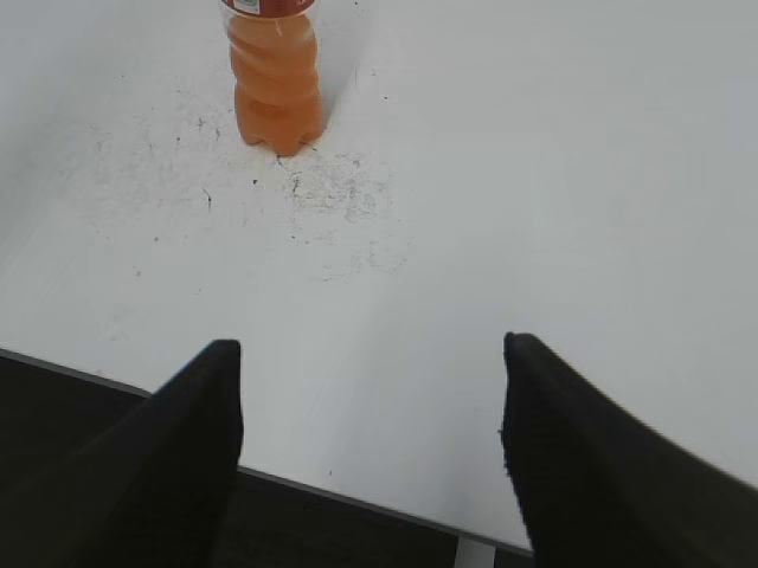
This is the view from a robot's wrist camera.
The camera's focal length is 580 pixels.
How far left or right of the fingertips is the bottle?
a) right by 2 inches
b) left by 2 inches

b

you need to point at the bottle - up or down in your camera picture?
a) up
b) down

a

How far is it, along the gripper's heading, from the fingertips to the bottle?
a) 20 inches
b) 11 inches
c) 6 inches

b

